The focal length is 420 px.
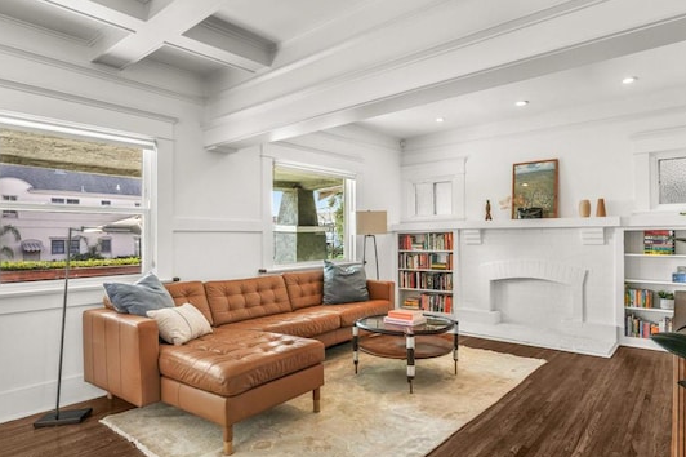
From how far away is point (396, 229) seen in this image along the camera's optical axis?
6.31m

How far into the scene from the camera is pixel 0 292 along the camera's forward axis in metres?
3.08

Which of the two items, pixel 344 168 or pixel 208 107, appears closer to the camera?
pixel 208 107

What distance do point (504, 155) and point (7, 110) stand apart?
515cm

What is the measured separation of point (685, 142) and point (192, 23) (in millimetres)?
4812

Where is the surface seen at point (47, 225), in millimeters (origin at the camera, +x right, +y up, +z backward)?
(-2265, 24, -3389)

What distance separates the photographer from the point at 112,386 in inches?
120

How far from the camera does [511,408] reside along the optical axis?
2962 mm

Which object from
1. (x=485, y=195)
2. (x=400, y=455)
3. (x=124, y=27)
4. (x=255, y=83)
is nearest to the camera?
(x=400, y=455)

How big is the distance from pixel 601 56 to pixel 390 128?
152 inches

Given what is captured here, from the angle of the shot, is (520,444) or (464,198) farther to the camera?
(464,198)

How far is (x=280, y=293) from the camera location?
4.45m

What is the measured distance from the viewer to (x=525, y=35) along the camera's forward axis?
222 cm

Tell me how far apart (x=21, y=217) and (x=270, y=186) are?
2260 millimetres

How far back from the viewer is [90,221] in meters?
3.61

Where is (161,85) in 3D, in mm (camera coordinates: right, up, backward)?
(-1624, 1284, -3928)

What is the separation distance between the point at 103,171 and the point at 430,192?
4.30 m

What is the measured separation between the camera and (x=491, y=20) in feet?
7.58

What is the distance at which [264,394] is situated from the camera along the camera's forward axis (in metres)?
2.58

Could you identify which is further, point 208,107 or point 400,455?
point 208,107

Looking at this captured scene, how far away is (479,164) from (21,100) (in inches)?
195

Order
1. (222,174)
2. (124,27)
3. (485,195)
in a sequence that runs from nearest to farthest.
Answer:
1. (124,27)
2. (222,174)
3. (485,195)

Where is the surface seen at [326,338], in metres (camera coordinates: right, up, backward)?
(-0.15, -1.06, -4.10)
